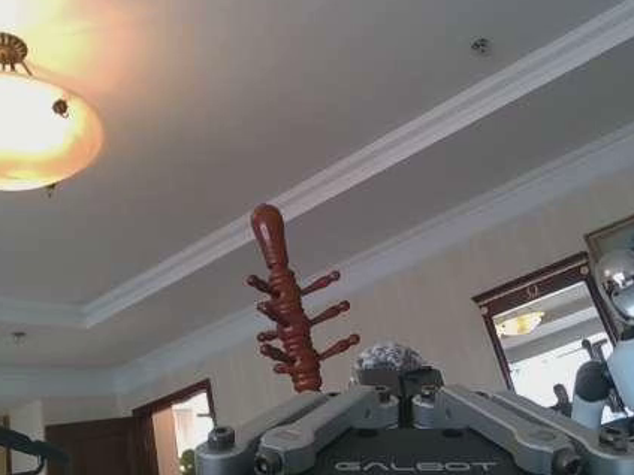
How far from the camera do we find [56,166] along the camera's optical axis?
2.001 metres

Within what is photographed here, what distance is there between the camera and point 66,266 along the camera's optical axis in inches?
144.47

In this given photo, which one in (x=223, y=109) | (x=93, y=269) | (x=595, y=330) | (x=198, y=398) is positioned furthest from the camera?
(x=198, y=398)

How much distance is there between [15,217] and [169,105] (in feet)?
3.688

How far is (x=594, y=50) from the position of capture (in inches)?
101.92

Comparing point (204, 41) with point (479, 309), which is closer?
point (204, 41)

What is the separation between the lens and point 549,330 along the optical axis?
3.349 m

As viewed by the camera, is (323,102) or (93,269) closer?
(323,102)

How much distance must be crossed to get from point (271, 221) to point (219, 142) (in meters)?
1.328

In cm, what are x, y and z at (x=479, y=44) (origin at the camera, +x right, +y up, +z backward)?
(72.2, 86.2, -255.8)

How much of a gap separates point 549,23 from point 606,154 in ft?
3.999

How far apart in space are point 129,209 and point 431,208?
71.28 inches

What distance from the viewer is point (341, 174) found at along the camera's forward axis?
3.239m

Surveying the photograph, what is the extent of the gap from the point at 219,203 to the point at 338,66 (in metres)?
1.206

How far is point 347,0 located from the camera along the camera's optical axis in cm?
218.4

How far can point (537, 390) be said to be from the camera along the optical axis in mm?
3312

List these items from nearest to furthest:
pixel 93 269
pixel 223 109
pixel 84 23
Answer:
pixel 84 23 < pixel 223 109 < pixel 93 269

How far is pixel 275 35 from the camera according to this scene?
227.5 cm

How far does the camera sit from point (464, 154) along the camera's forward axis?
125.83 inches

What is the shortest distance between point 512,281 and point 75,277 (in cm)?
274.2

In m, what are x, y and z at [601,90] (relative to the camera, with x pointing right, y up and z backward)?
(1.464, 0.759, -2.898)

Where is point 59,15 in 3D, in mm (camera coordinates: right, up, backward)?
(-845, 731, -1999)
